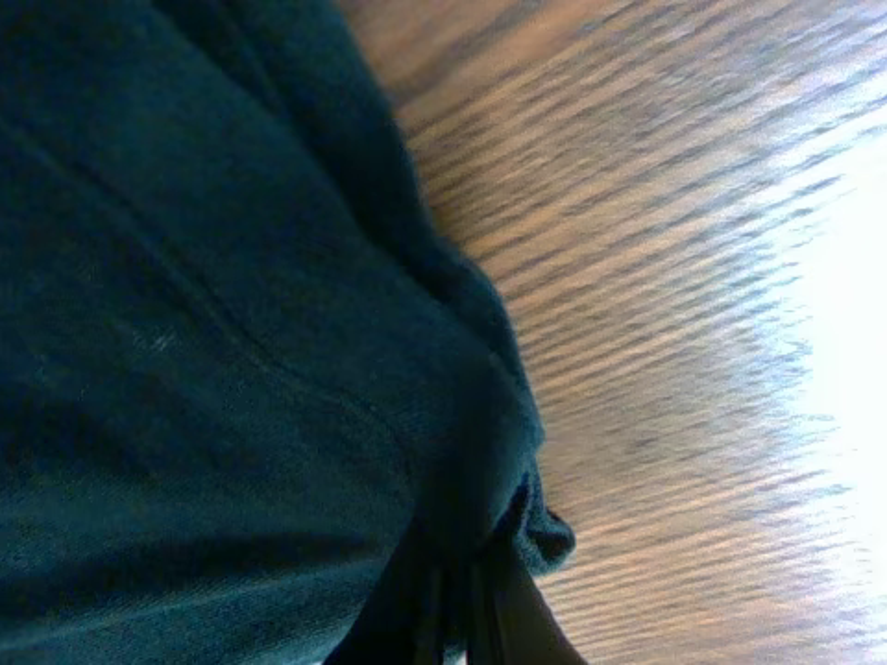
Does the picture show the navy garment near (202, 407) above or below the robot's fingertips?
Above.
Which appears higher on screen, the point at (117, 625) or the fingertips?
The fingertips.
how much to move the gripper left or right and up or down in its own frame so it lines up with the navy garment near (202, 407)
38 millimeters left, 23 millimeters up.
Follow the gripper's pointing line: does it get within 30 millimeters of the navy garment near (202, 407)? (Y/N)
N.
